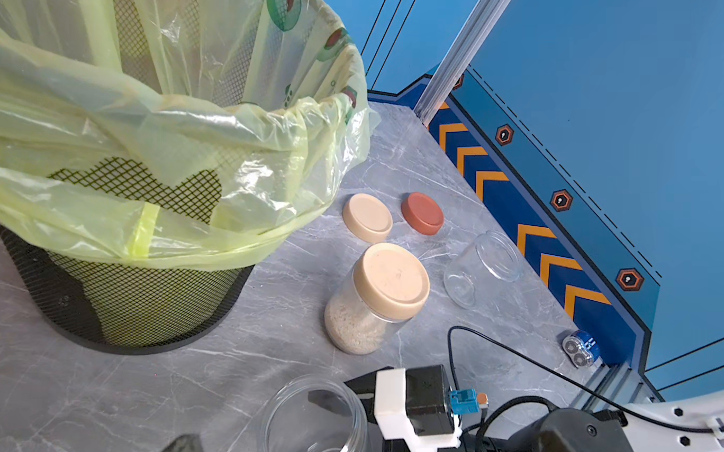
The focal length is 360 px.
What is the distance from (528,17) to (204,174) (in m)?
0.852

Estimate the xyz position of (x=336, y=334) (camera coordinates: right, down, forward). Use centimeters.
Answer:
(-2.8, 11.6, 39.6)

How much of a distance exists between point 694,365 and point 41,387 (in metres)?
0.931

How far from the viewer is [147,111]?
135 millimetres

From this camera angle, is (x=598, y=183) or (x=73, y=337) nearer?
(x=73, y=337)

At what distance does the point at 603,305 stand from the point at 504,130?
16.78 inches

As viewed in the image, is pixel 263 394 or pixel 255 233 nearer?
pixel 255 233

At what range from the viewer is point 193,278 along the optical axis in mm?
250

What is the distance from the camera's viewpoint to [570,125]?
740 mm

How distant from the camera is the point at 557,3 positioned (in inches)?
28.99

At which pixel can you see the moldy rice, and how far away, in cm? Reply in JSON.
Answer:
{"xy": [355, 327], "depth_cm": 37.6}

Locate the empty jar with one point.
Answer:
(318,445)

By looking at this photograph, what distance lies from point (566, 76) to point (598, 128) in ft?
0.405

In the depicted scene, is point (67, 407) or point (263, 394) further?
point (263, 394)

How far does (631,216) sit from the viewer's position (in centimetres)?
67.1

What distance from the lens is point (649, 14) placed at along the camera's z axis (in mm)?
625

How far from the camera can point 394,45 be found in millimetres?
802

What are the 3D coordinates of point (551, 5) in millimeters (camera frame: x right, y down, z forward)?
(392, -423, 746)

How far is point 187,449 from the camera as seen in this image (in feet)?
0.268
